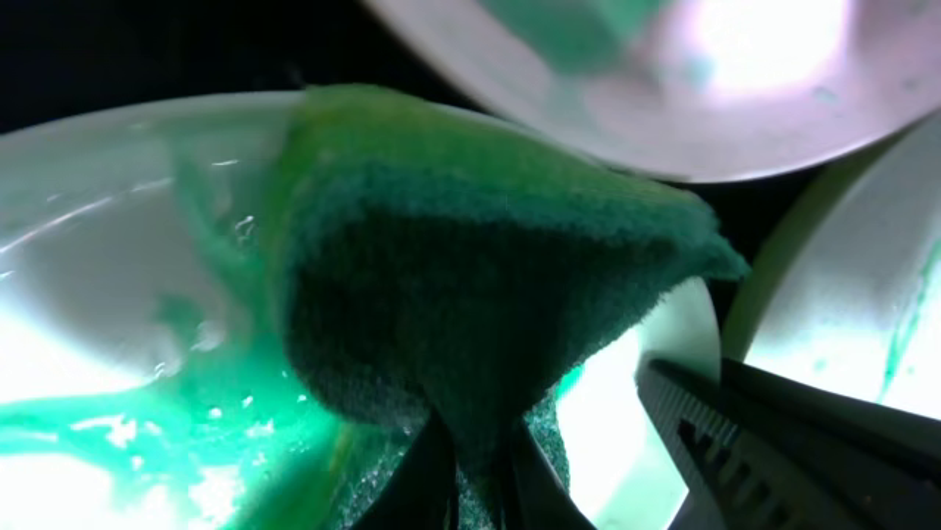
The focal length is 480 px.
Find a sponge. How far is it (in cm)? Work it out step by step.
Position in the image: (472, 255)
Edge pixels: (438, 411), (540, 138)
Apparent size = √((540 − 438)² + (411 − 138)²) = 291 px
Real size ≈ 5.4 cm
Depth = focal length × real size ÷ apparent size = 480 × 5.4 ÷ 291 = 8.9 cm
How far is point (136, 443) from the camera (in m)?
0.094
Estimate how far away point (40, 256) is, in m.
0.073
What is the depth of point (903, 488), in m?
0.076
